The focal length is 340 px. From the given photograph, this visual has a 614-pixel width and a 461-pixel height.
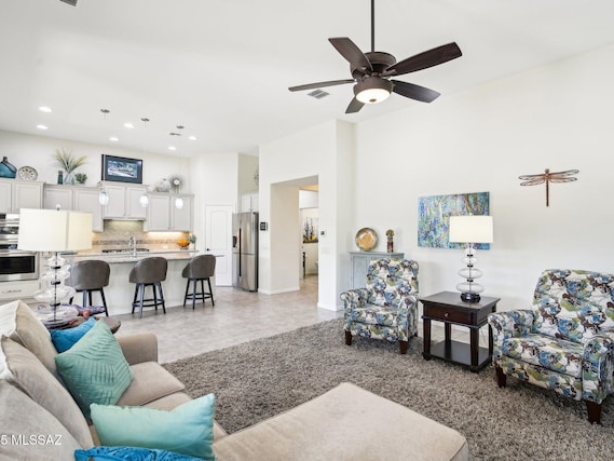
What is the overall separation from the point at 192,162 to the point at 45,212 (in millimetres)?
6676

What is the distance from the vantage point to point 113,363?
68.1 inches

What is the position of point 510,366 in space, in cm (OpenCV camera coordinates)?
(163, 108, 266)

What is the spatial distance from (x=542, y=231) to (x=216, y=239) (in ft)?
21.5

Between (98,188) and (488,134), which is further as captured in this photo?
(98,188)

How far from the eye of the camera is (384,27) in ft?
10.4

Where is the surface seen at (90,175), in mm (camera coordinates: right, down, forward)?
(-4709, -1197, 7423)

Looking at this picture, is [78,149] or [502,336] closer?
[502,336]

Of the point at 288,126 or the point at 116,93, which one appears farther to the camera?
the point at 288,126

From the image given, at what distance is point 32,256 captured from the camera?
6308 mm

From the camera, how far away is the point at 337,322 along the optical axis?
4813 millimetres

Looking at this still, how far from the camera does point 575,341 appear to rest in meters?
2.78

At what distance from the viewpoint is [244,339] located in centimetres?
411

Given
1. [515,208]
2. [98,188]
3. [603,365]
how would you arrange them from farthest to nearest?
[98,188], [515,208], [603,365]

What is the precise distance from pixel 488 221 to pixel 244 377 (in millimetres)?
2789

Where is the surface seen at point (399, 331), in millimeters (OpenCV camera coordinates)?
(973, 1061, 3514)

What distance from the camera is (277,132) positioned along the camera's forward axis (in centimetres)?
635

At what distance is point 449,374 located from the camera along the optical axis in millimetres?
3073

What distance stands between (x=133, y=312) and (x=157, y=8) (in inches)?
167

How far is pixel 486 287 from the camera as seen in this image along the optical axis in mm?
4252

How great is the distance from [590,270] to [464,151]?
1.98 m

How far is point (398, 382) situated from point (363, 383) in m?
0.31

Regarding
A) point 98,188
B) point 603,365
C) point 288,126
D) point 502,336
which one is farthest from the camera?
point 98,188
